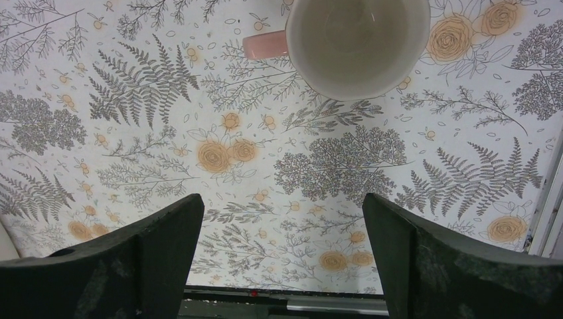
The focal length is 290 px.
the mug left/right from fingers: right 6 cm
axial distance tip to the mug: 18 cm
